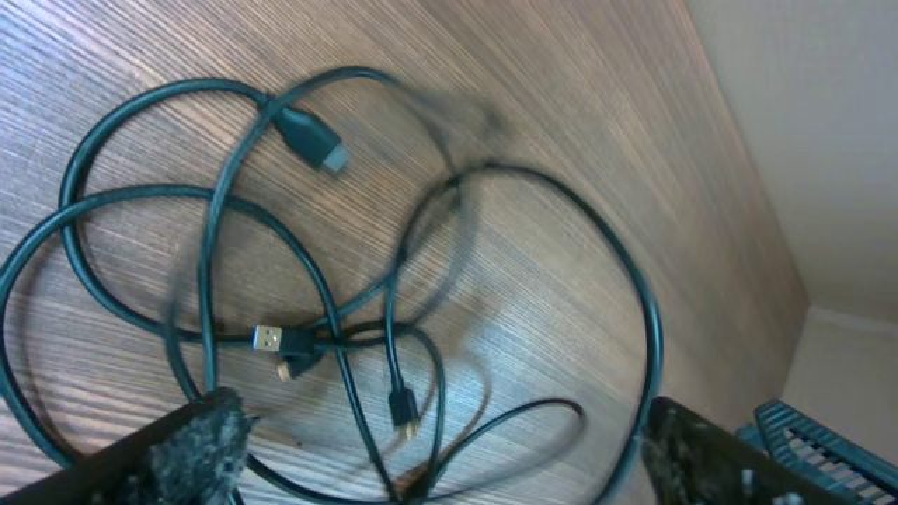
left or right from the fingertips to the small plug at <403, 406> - Left
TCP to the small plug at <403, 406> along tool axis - 16.0 centimetres
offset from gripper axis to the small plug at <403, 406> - 3.1 centimetres to the left and 15.6 centimetres down
